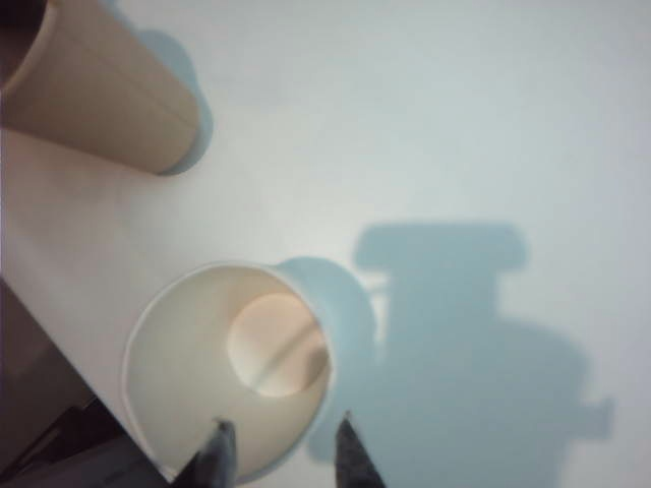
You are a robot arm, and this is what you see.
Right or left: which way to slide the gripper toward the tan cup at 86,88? Left, I think.
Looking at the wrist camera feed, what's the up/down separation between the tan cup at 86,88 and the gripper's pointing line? I'd say 0.041 metres up.
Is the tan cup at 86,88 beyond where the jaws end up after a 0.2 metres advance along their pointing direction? No.
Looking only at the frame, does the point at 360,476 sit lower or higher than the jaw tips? The point at 360,476 is lower in the frame.
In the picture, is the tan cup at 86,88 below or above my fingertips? In the picture, the tan cup at 86,88 is above the fingertips.
